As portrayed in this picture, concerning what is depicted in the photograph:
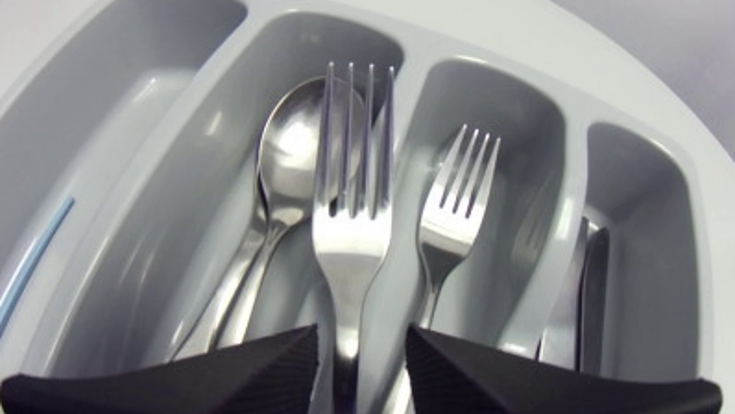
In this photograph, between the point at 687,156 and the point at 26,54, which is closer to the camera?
the point at 687,156

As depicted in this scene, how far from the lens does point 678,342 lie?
116mm

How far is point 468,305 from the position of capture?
156 mm

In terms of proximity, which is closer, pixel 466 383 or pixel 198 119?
pixel 466 383

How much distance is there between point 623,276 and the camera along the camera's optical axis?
0.544ft

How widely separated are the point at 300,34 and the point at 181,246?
9.6 cm

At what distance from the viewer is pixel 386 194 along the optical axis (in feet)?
0.41

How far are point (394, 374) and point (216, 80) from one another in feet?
0.39

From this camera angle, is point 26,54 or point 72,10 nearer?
point 26,54

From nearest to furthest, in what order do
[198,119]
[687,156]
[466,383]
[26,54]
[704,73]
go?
[466,383]
[198,119]
[687,156]
[26,54]
[704,73]

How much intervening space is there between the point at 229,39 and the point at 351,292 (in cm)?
10.1

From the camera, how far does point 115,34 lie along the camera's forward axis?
16.3cm

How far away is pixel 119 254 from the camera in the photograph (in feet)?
0.34

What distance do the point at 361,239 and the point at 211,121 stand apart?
6.6 centimetres

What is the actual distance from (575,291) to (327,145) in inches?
4.77

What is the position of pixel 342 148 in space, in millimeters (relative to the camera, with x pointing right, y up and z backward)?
(-8, 19, -133)

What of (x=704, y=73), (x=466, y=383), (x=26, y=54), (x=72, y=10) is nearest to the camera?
(x=466, y=383)

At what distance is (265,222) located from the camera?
16.1 cm

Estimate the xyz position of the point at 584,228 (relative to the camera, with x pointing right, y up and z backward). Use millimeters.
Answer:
(104, -9, -182)

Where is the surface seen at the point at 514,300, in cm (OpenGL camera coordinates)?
(4.9, -3.1, -13.1)

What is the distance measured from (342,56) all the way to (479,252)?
0.10 meters

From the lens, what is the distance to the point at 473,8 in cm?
28.2

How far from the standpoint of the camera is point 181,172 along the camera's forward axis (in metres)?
0.13
